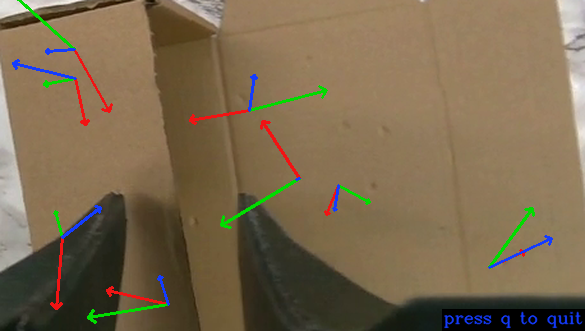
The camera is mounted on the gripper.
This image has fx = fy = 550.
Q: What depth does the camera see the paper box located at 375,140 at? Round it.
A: About 0.25 meters
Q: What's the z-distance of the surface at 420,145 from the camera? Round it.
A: About 0.25 meters
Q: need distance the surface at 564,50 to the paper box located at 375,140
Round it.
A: About 0.08 meters
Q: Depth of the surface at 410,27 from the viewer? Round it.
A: About 0.24 meters
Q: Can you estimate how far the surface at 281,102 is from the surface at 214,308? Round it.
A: About 0.10 meters
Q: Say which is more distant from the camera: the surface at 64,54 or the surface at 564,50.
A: The surface at 564,50
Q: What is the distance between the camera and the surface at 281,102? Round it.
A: About 0.25 meters
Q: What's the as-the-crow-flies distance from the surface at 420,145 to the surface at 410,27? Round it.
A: About 0.05 meters
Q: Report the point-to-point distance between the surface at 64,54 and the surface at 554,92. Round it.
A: About 0.20 meters
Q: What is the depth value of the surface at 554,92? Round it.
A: About 0.25 meters
